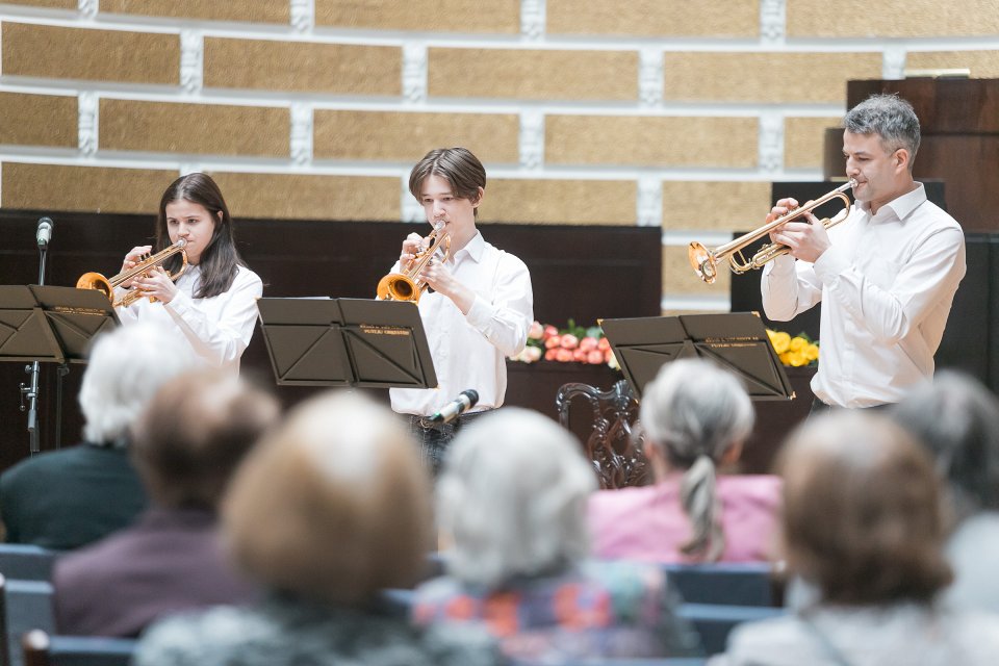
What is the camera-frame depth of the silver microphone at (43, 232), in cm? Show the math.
Opposite edges: (46, 216), (42, 249)
True size across the view ~ 13.7 cm
Size in pixels = sqrt((46 - 42)**2 + (249 - 216)**2) = 33 px
Focal length ~ 2680 px
Depth = focal length * true size / size in pixels = 2680 * 13.7 / 33 = 1112.6 cm
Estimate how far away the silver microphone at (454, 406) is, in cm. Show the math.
Opposite edges: (432, 424), (476, 390)
True size across the view ~ 15.3 cm
Size in pixels = sqrt((476 - 432)**2 + (424 - 390)**2) = 56 px
Depth = focal length * true size / size in pixels = 2680 * 15.3 / 56 = 732.2 cm
